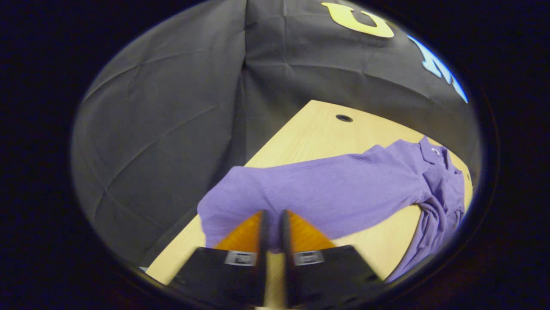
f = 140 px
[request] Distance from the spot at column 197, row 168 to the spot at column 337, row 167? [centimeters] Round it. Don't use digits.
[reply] sixty-three centimetres
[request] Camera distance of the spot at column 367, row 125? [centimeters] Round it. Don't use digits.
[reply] thirty-eight centimetres
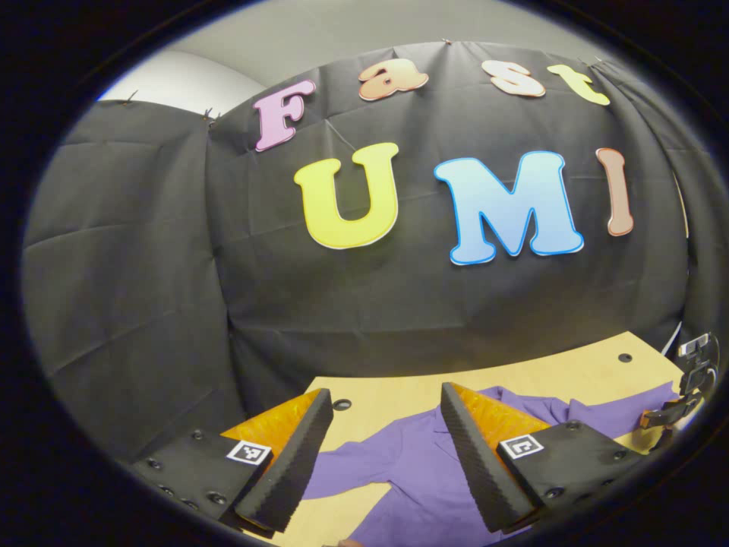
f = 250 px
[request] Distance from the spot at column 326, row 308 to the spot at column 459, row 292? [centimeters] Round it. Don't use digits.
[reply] forty-two centimetres
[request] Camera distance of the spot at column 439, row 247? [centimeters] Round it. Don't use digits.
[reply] sixty-four centimetres
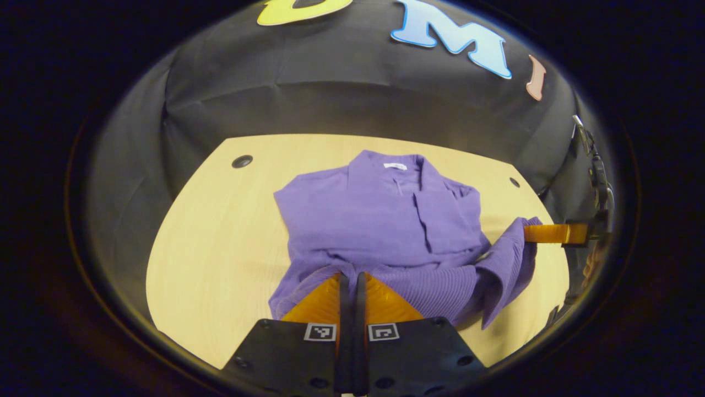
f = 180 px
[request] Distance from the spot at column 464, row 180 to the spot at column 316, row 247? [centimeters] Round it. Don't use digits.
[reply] forty-one centimetres
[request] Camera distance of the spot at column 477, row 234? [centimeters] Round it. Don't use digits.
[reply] twenty-four centimetres
